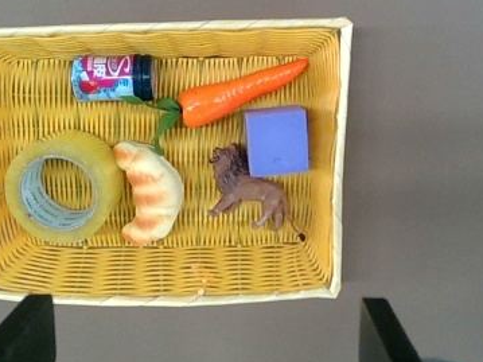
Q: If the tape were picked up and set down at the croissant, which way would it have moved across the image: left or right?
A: right
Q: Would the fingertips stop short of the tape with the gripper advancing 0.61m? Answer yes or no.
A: No
